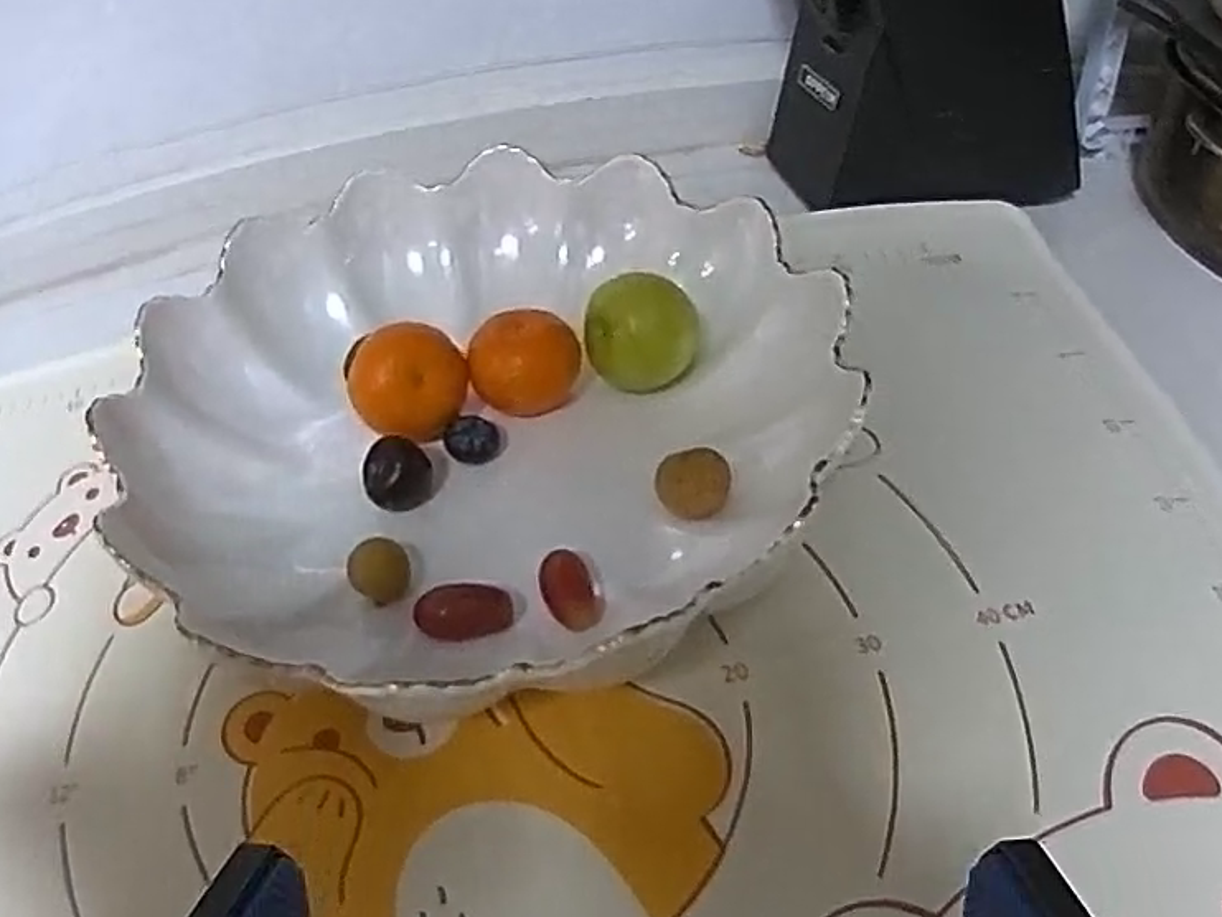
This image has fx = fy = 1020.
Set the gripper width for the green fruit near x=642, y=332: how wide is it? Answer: Somewhere near 0.046 m.
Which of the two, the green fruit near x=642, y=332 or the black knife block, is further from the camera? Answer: The black knife block is deeper.
